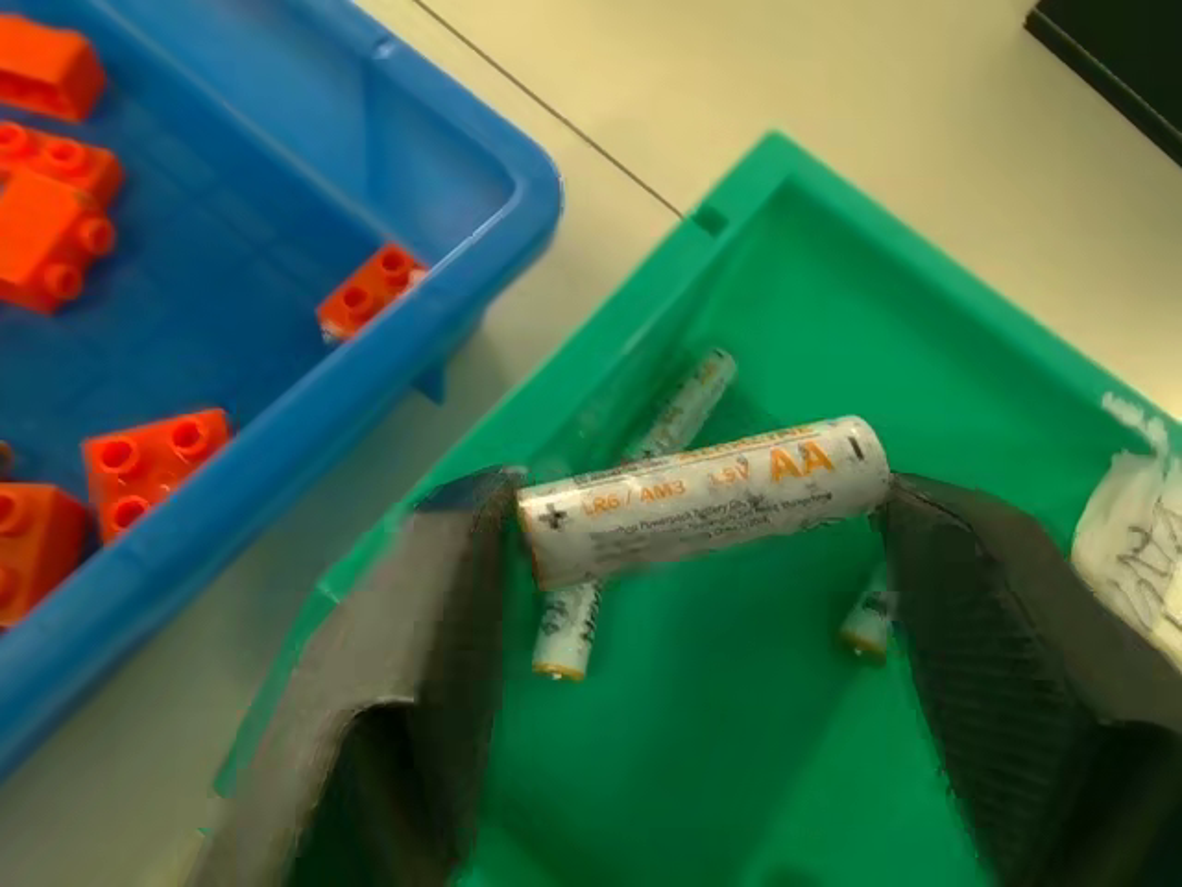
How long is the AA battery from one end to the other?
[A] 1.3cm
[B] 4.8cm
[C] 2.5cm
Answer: B
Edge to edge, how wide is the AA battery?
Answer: 1.3cm
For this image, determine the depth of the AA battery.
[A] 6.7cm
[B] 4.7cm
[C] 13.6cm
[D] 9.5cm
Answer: D
